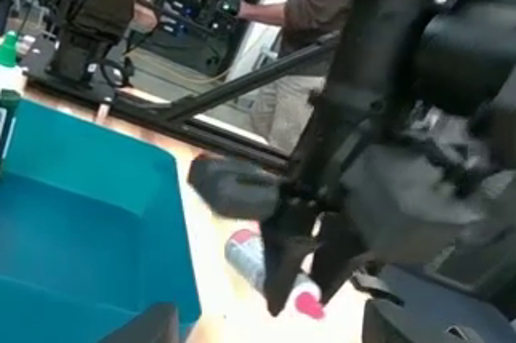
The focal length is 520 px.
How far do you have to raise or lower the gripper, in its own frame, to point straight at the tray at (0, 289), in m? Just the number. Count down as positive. 0.051
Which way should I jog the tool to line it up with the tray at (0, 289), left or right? left
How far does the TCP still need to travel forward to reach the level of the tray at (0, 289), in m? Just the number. 0.122
